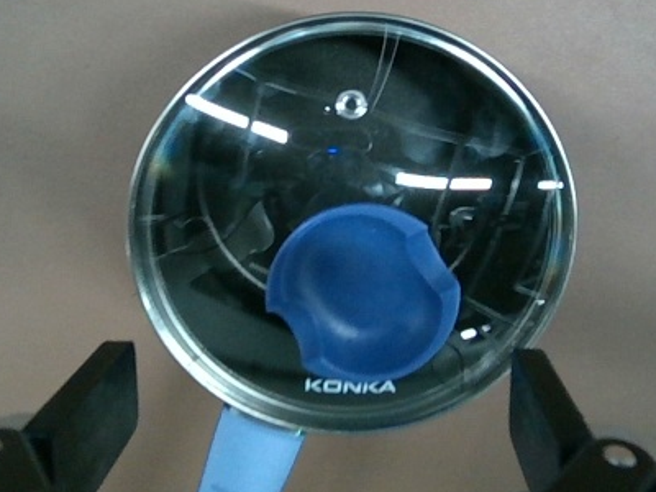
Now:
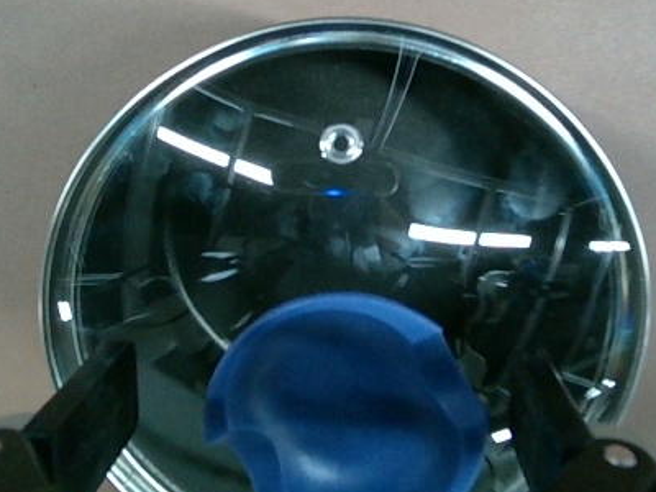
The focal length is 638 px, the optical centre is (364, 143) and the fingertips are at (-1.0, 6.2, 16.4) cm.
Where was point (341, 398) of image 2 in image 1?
[359, 277]
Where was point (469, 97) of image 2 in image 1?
[442, 69]
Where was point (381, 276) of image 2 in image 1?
[382, 198]
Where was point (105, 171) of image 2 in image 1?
[175, 131]
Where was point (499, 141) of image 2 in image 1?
[465, 102]
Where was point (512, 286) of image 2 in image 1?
[476, 219]
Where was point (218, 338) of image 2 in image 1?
[239, 264]
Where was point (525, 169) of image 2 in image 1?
[484, 120]
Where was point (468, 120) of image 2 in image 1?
[441, 86]
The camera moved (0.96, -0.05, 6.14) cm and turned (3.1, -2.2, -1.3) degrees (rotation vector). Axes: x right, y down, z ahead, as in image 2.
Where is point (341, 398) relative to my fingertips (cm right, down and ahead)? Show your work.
In image 1: (359, 277)
Lens distortion: small
With the camera's turn undone = (359, 277) rotated by (-3.1, 2.2, 1.3) degrees = (380, 314)
Shift in y = 314 − 398 = -84 px
Pixels from centre = 314 − 143 = 171 px
Depth = (focal length × move down − pixels from centre × move ahead) / shift = (638 × (-0.05) − 171 × 6.14) / (-84) = (-31.9 − 1049.94) / (-84) = -1081.84 / (-84) = 12.9 cm
Right of the camera = (x − centre x) × depth / focal length = (341 − 364) × 12.9 / 638 = -0.5 cm
Down from the camera = (y − centre y) × depth / focal length = (398 − 143) × 12.9 / 638 = 5.2 cm
From the fingertips = (right, down, depth) − fingertips = (-0.5, 5.2, 12.9) − (-1.0, 6.2, 16.4) = (0.5, -1.0, -3.5) cm
Between the fingers? maybe
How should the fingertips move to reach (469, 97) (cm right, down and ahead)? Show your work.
In image 1: (442, 69)
Lens distortion: small
With the camera's turn undone = (442, 69) rotated by (-3.1, 2.2, 1.3) degrees = (468, 106)
Shift in y = 106 − 97 = 9 px, too small to triangulate
Depth by eye ≈ 18.9 cm
Right of the camera = (x − centre x) × depth / focal length = (469 − 364) × 18.9 / 638 = 3.1 cm
Down from the camera = (y − centre y) × depth / focal length = (97 − 143) × 18.9 / 638 = -1.4 cm
From the fingertips = (right, down, depth) − fingertips = (3.1, -1.4, 18.9) − (-1.0, 6.2, 16.4) = (4.1, -7.6, 2.5) cm
Between the fingers? no
